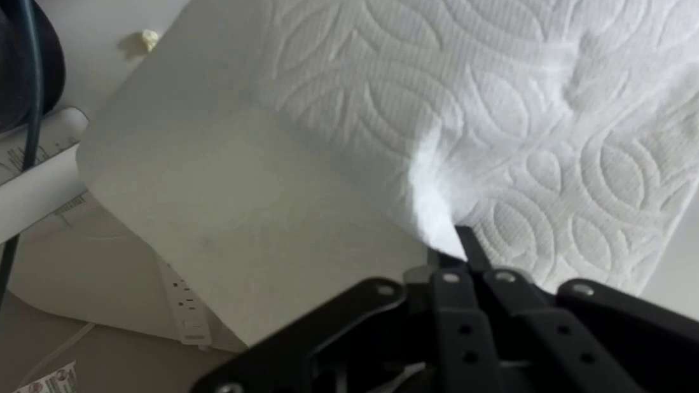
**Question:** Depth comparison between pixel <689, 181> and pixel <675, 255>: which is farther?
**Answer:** pixel <675, 255>

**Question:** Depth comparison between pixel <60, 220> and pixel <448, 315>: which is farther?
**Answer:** pixel <60, 220>

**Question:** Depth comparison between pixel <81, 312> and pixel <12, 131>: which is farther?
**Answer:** pixel <81, 312>

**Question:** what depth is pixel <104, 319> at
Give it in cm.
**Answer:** 62.6

